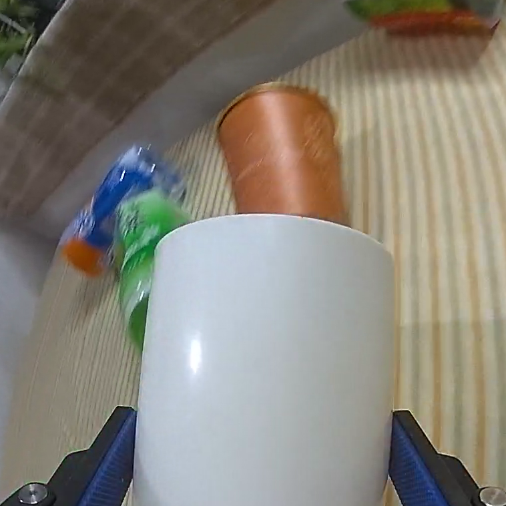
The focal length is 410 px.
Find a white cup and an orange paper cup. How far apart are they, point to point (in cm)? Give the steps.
White cup: at (264, 424), depth ≈ 8.1 cm
Orange paper cup: at (279, 133), depth ≈ 19.3 cm
Offset in the image plane ≈ 11.0 cm
Depth offset = 19.3 − 8.1 = 11.2 cm
Distance = √(offset in the image plane² + depth offset²) = √(11.0² + 11.2²) = 15.7 cm
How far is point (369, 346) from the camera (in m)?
0.09
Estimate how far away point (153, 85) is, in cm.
36.3
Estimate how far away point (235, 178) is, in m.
0.20
